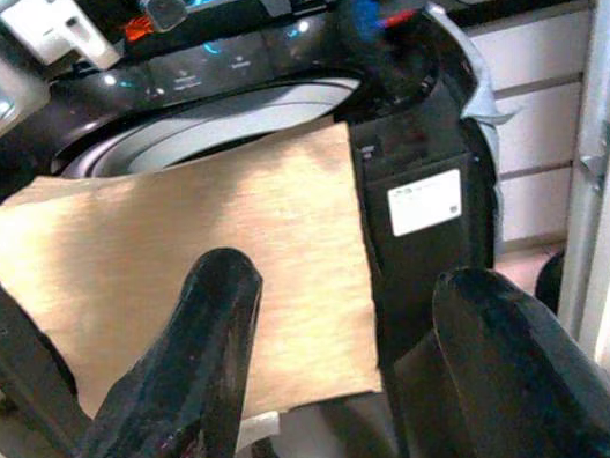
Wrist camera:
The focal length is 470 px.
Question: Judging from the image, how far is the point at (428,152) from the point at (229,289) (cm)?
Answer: 32.5 cm

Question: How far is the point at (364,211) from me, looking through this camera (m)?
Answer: 0.393 m

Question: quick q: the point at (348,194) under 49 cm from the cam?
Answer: Yes

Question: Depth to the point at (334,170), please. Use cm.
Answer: 37.6 cm

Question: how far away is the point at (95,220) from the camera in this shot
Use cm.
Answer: 39.1 cm

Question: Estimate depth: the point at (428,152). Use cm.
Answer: 38.0 cm

